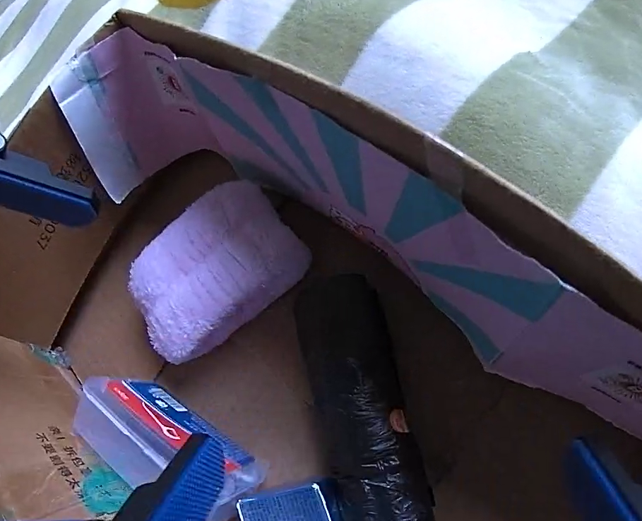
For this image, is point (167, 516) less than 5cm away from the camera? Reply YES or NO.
NO.
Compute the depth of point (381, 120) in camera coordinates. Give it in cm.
It's 10.2cm away.
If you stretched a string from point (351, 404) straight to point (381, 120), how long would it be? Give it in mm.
approx 104mm
